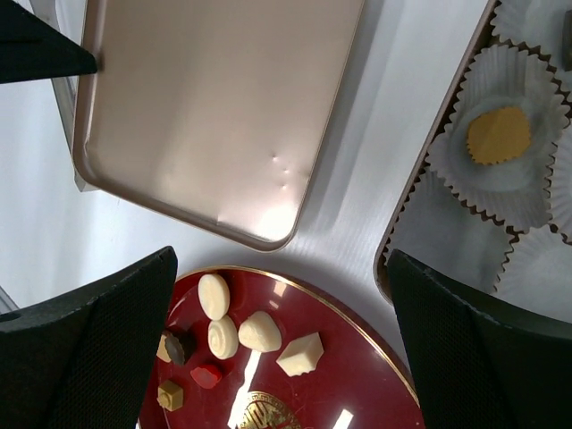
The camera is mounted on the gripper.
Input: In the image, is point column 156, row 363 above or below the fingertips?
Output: Point column 156, row 363 appears below the fingertips in the image.
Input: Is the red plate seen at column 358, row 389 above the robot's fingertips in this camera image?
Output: No.
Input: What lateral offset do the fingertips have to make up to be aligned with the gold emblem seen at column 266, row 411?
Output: Around 14 millimeters to the left.
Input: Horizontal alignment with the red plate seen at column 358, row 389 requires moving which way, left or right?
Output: From what I can see, right.
